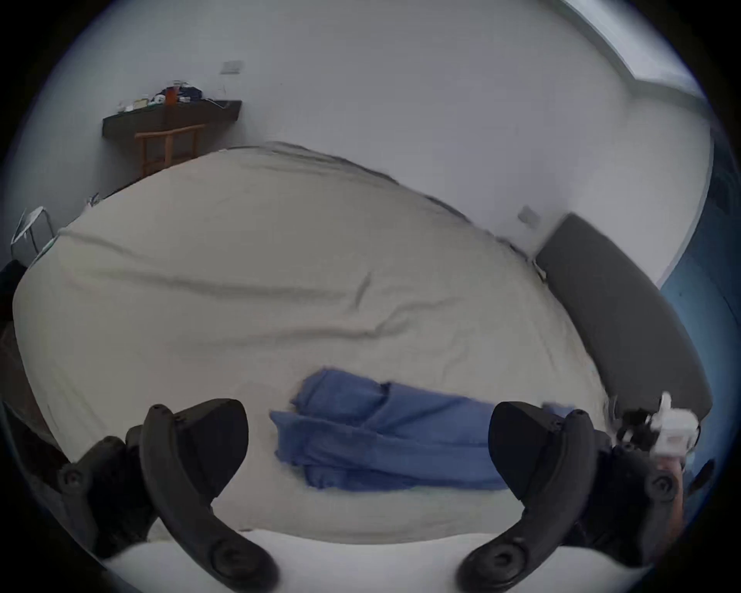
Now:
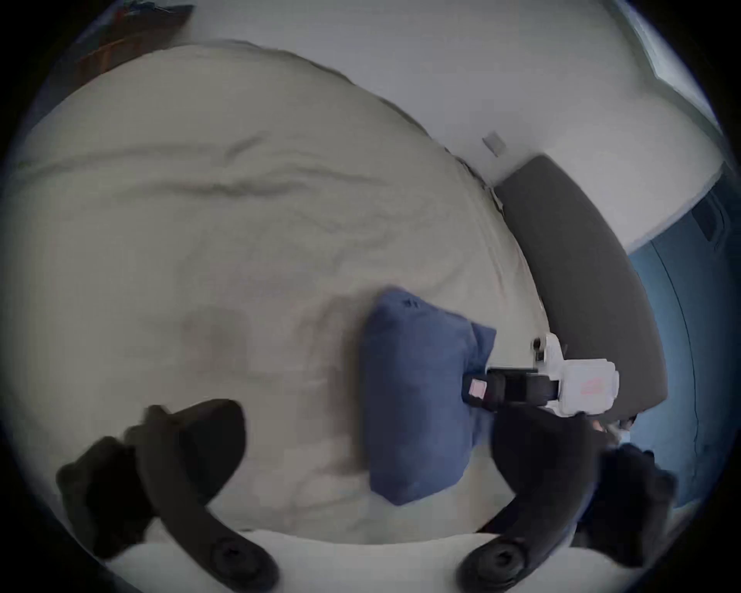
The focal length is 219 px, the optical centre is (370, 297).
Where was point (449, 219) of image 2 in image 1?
[505, 316]
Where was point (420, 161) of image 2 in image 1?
[474, 263]
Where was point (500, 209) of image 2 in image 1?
[544, 278]
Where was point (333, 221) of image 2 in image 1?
[435, 347]
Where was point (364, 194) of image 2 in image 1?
[447, 318]
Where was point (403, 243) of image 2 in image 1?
[477, 352]
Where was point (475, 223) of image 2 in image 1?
[525, 309]
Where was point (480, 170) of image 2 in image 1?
[521, 245]
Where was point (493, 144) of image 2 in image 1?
[528, 218]
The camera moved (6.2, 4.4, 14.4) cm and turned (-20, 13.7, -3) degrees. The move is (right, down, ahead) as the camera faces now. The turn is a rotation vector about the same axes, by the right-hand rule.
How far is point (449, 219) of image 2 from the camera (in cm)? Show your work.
Match in image 1: (505, 316)
Lens distortion: too large to triangulate
Depth ≈ 45.9 cm
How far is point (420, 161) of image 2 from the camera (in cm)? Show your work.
Match in image 1: (474, 263)
Lens distortion: too large to triangulate
Depth ≈ 55.6 cm
